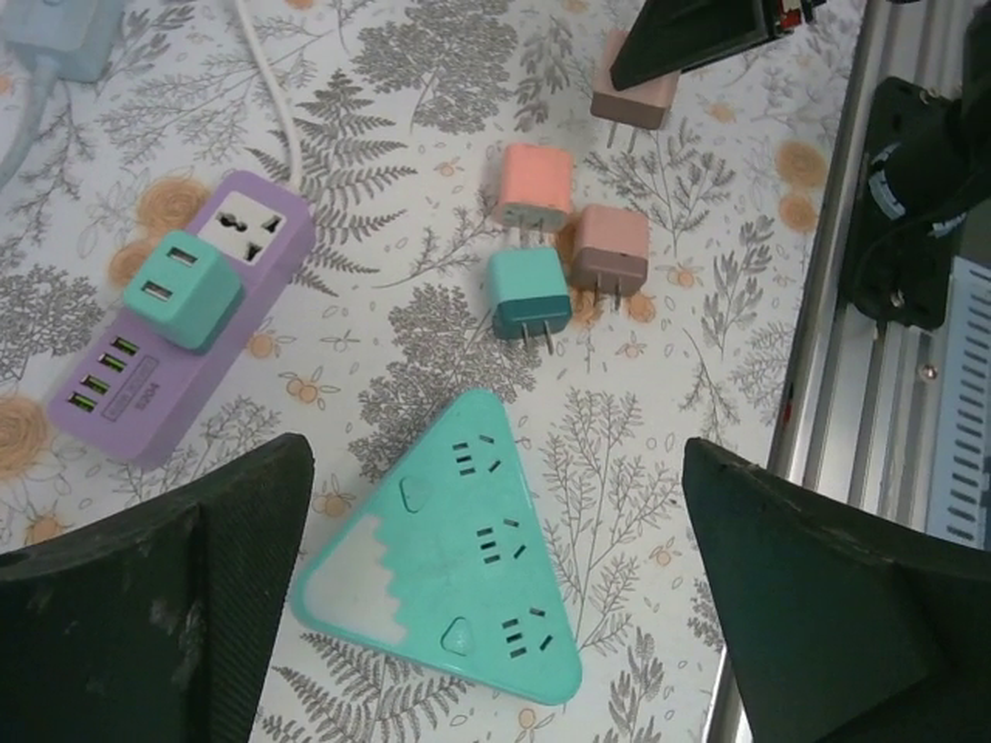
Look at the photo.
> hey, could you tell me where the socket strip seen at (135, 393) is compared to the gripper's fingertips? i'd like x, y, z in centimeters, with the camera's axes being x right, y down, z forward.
(-16.7, -0.9, 13.2)
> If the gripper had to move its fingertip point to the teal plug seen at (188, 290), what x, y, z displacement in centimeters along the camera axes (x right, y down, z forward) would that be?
(-12.8, -5.3, 10.4)
